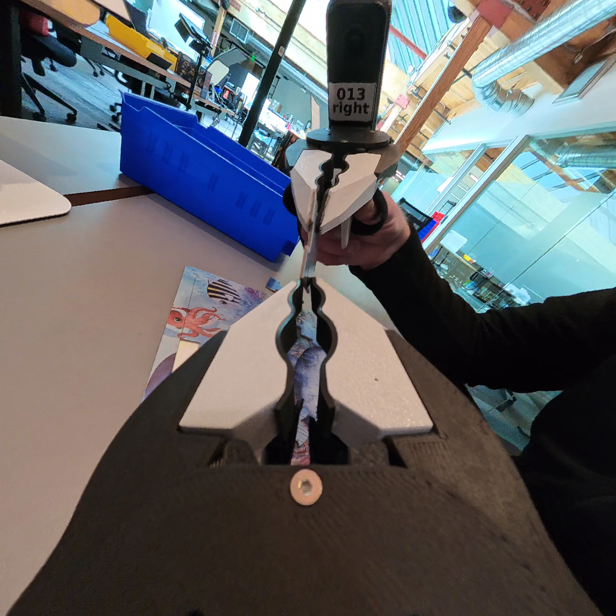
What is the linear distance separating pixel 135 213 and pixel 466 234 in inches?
189.42

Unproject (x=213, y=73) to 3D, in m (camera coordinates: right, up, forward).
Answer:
(-0.959, 2.374, 2.614)

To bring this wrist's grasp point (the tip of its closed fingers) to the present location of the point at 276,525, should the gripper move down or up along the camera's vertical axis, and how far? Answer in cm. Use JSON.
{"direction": "down", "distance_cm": 5.3}

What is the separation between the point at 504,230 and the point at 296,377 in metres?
4.652

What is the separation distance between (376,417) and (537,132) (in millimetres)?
4575

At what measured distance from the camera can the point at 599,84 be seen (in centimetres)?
256.4

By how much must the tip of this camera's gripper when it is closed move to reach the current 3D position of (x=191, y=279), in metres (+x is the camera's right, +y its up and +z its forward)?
(-0.131, 0.016, 0.137)

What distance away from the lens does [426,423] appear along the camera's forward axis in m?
0.064

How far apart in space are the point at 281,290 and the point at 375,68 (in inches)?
8.07

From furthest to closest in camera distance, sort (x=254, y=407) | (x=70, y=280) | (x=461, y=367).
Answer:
(x=461, y=367) > (x=70, y=280) > (x=254, y=407)

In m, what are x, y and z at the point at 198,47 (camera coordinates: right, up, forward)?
(-0.944, 2.249, 2.232)

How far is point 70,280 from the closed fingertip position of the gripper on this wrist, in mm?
200

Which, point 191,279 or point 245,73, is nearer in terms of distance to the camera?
point 191,279

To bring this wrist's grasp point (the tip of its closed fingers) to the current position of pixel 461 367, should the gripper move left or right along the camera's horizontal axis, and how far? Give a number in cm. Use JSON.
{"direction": "right", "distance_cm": 23.5}

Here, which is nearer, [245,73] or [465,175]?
[245,73]

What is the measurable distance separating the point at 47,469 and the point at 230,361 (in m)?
0.127

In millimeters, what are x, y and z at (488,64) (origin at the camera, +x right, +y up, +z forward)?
(2104, 2845, 3013)

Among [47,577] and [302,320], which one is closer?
[47,577]

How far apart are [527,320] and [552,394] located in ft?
14.530

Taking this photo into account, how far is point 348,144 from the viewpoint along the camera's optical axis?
209 mm

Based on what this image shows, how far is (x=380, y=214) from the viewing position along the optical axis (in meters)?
0.226

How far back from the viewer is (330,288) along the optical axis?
12.0 cm

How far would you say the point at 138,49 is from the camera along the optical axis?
6.025ft

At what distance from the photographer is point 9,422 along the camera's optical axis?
131 mm

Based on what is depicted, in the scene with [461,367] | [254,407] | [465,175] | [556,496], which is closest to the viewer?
[254,407]

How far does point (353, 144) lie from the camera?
20.8 cm

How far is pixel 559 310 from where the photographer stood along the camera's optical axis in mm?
356
